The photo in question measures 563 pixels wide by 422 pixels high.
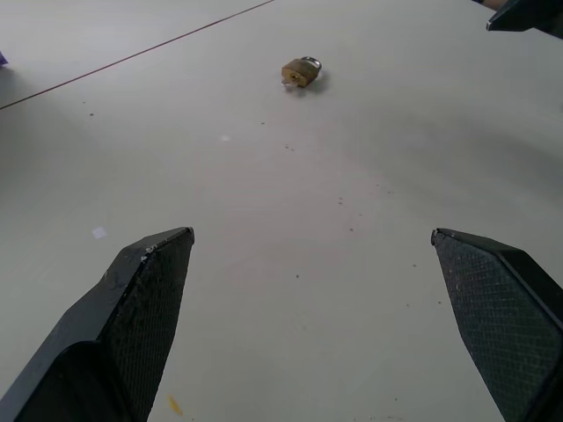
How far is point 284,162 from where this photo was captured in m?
0.227

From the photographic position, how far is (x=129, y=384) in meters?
0.062

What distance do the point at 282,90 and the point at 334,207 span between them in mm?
119

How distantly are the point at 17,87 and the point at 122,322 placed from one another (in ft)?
0.790

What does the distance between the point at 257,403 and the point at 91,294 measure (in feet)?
0.225

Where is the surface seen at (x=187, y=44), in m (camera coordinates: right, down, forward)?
(-0.079, -0.142, 0.289)

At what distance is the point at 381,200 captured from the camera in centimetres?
22.3

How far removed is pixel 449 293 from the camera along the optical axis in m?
0.094

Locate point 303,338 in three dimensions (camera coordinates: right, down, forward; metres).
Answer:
(0.009, 0.053, 0.145)

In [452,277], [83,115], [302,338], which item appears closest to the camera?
[452,277]

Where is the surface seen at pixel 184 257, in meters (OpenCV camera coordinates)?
(-0.027, 0.012, 0.097)

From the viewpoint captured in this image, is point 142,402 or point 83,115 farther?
point 83,115

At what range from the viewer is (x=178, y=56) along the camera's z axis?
10.87 inches

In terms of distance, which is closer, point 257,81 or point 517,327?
point 517,327

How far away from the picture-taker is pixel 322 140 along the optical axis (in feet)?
0.822

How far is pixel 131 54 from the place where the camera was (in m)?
0.267

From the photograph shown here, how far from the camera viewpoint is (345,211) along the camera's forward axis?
0.210m

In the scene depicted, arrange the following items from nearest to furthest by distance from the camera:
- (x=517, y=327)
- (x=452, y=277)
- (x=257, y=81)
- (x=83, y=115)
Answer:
(x=517, y=327), (x=452, y=277), (x=83, y=115), (x=257, y=81)

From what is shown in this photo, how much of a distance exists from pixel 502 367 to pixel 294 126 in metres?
0.210

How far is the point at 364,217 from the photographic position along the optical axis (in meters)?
0.209

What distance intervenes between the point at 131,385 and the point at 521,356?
72 mm

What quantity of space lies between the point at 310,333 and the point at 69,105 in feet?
0.680

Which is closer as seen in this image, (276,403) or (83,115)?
(276,403)
